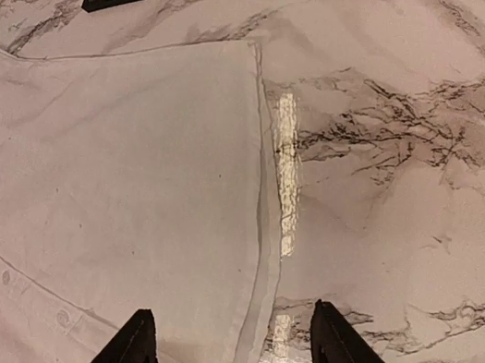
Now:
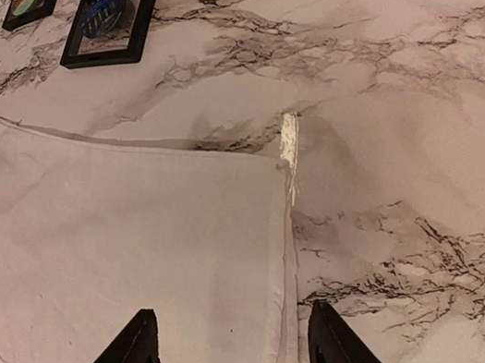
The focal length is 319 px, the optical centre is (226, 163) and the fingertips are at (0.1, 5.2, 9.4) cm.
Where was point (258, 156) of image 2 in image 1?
[234, 40]
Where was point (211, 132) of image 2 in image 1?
[200, 35]
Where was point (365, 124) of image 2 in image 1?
[315, 18]
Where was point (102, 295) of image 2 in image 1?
[112, 170]
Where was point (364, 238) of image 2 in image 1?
[323, 96]
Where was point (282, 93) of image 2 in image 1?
[252, 5]
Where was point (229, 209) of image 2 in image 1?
[214, 82]
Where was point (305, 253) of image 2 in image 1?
[276, 110]
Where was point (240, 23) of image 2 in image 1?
out of view
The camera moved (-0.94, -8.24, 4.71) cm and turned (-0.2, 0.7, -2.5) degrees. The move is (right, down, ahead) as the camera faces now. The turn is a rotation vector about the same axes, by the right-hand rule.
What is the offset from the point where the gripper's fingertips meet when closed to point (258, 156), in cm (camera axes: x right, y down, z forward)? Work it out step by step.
In image 1: (234, 40)
Lens distortion: small
With the camera's turn undone = (234, 40) rotated by (0.2, -0.7, 2.5) degrees = (235, 39)
Parallax in y = 39 - 156 = -117 px
Pixels from centre = 39 - 163 = -124 px
Depth = (focal length * move down - pixels from centre * move ahead) / parallax = (319 * (-8.24) - (-124) * 4.71) / (-117) = (-2628.56 - (-584.04)) / (-117) = -2044.52 / (-117) = 17.5 cm
Right of the camera = (x - centre x) * depth / focal length = (258 - 226) * 17.5 / 319 = 1.8 cm
Down from the camera = (y - centre y) * depth / focal length = (156 - 163) * 17.5 / 319 = -0.4 cm
Offset = (right, down, depth) - fingertips = (1.8, -0.4, 17.5) - (0.1, 5.2, 9.4) = (1.7, -5.6, 8.1) cm
Would the fingertips close on that exact spot? no
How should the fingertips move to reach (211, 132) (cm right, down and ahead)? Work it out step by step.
In image 1: (200, 35)
Lens distortion: too large to triangulate
Depth by eye ≈ 18.6 cm
Right of the camera = (x - centre x) * depth / focal length = (211 - 226) * 18.6 / 319 = -0.9 cm
Down from the camera = (y - centre y) * depth / focal length = (132 - 163) * 18.6 / 319 = -1.8 cm
Offset = (right, down, depth) - fingertips = (-0.9, -1.8, 18.6) - (0.1, 5.2, 9.4) = (-1.0, -7.0, 9.2) cm
Would the fingertips close on that exact spot? no
